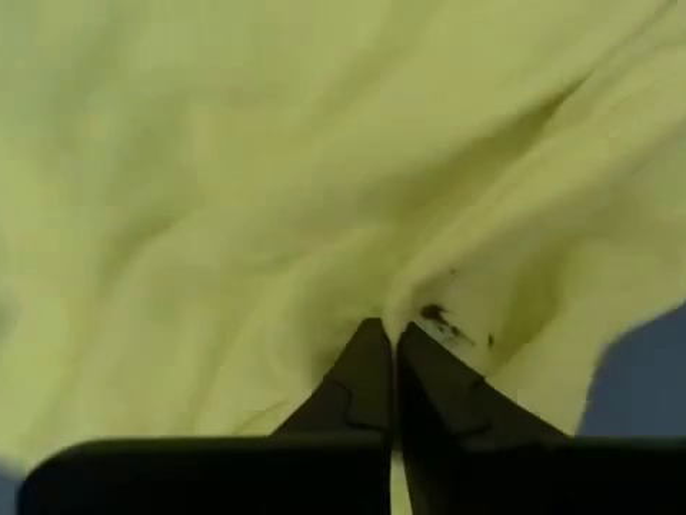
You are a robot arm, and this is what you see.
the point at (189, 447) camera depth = 1.4 in.
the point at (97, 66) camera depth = 5.2 in.
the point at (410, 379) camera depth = 3.2 in.
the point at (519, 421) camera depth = 2.4 in.
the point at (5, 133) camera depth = 5.4 in.
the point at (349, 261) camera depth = 5.2 in.
